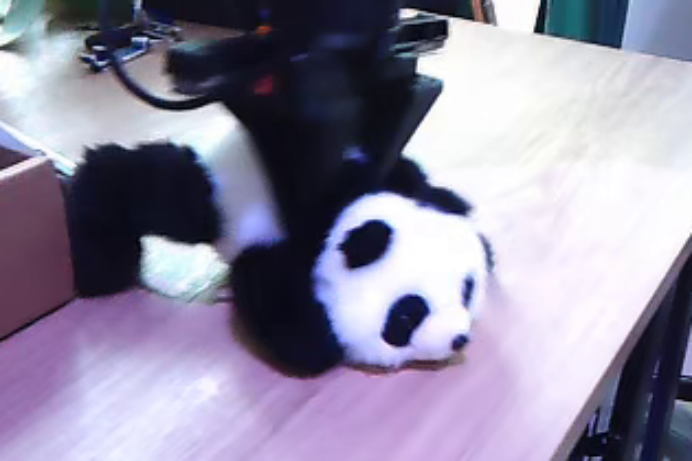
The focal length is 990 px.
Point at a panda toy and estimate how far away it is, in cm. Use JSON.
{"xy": [372, 279], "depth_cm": 39.0}
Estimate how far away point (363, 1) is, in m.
0.374
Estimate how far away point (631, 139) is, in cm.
60.8
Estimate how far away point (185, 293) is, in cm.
43.9
